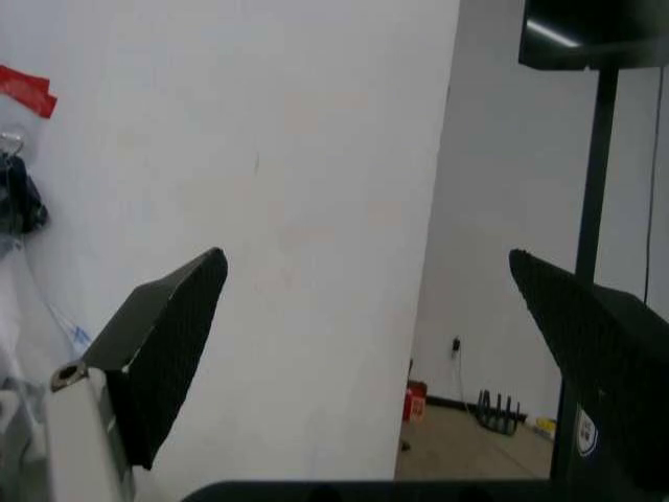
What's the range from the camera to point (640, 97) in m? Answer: 2.27m
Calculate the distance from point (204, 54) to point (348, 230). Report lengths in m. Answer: 0.24m
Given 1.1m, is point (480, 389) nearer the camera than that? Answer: no
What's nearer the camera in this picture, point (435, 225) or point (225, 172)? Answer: point (225, 172)
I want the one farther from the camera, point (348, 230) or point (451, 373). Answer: point (451, 373)
